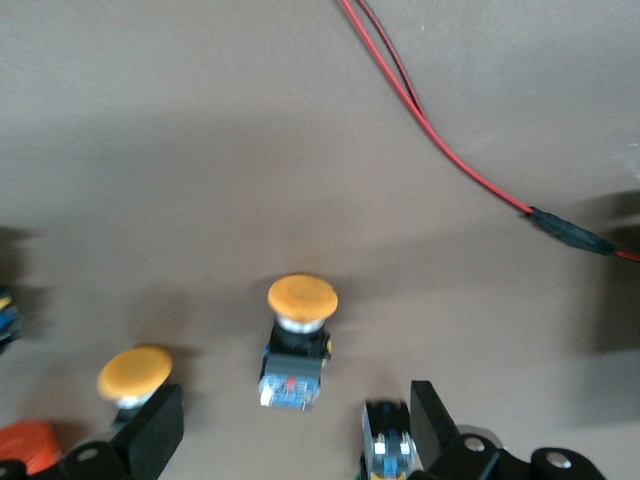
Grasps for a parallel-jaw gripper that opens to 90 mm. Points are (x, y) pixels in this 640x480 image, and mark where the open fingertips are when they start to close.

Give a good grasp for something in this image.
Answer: [[249, 329], [347, 340]]

